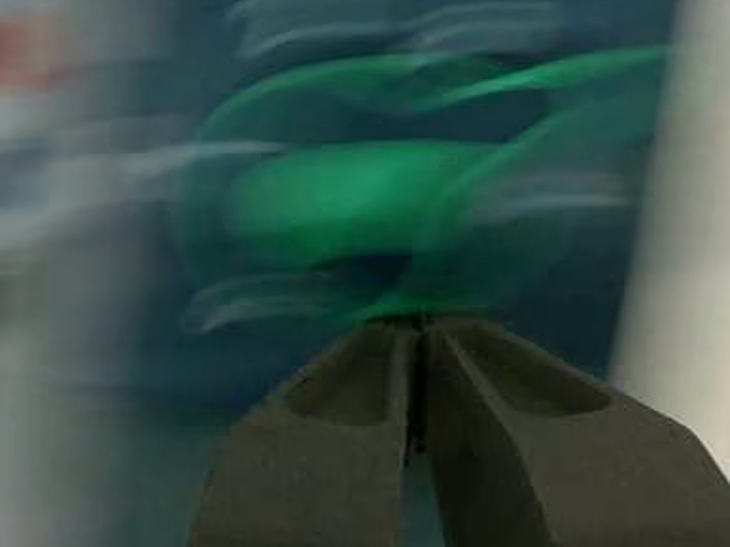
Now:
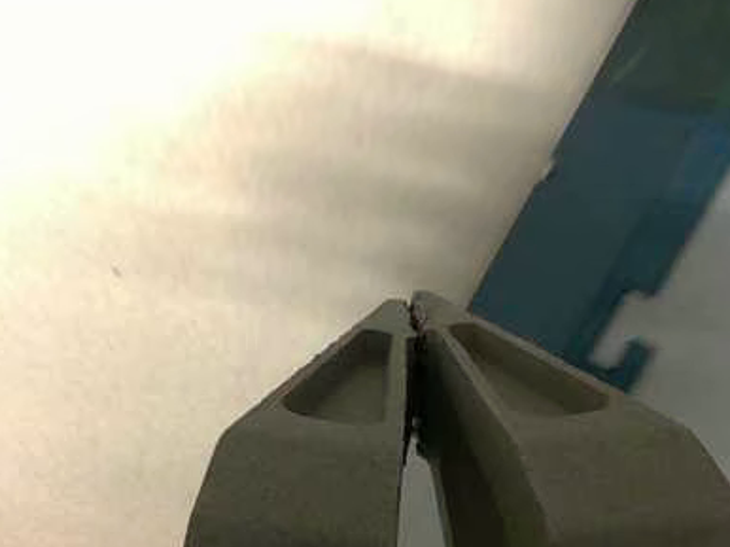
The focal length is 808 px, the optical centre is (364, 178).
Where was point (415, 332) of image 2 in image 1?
on the gripper
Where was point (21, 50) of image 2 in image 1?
out of view
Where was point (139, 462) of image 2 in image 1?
out of view
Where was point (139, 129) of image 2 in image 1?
out of view
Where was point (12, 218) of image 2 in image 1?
out of view
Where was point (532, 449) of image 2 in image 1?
on the gripper
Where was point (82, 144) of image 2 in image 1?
out of view
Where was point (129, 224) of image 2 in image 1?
out of view
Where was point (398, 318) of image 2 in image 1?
on the gripper
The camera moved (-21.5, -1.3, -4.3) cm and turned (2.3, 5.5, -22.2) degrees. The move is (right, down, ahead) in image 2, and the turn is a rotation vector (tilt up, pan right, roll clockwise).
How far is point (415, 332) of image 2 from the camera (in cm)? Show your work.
Match in image 1: it moves with the camera, so can't triangulate
Estimated depth ≈ 12.5 cm
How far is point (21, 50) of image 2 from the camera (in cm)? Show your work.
Match in image 1: out of view, so can't triangulate
Estimated depth ≈ 24.3 cm
